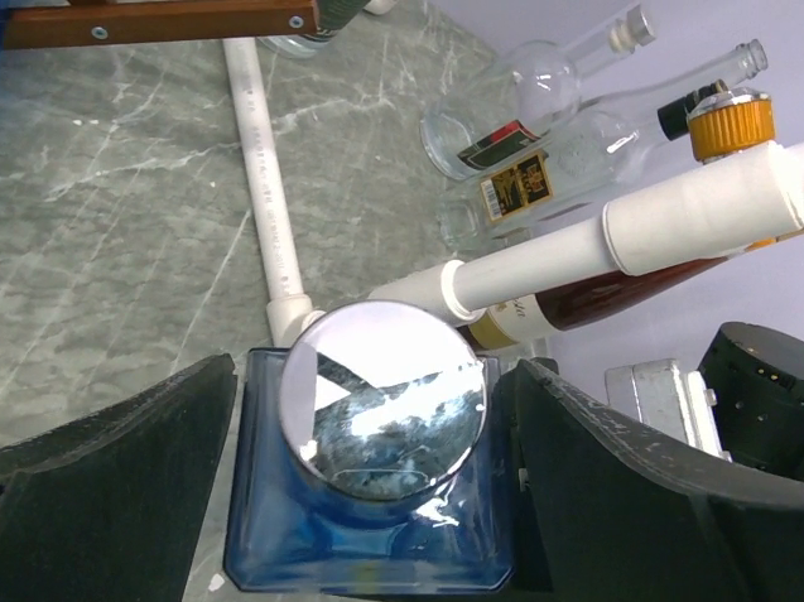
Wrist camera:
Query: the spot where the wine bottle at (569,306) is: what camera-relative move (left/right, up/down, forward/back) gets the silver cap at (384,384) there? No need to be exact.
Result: right 6 inches, up 1 inch and forward 15 inches
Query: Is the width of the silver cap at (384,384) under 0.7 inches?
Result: no
